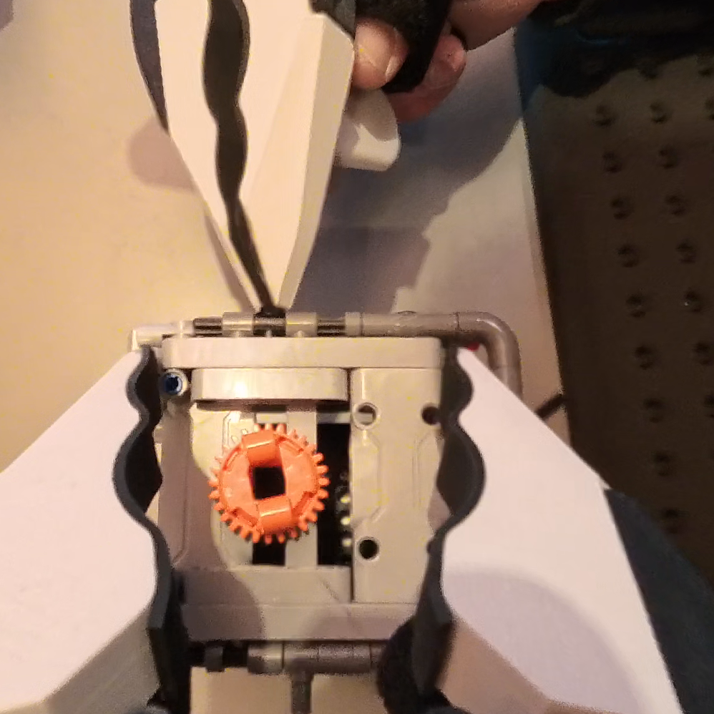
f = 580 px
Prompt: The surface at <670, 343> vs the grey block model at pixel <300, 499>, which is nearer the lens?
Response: the grey block model at pixel <300, 499>

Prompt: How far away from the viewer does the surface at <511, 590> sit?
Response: roughly 7.3 centimeters

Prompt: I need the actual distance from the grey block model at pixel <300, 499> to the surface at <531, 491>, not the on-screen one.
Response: roughly 5.9 centimeters

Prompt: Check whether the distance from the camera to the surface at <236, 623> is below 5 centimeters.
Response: no

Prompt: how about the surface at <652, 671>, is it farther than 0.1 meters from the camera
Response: no

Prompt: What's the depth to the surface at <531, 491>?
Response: roughly 9.1 centimeters

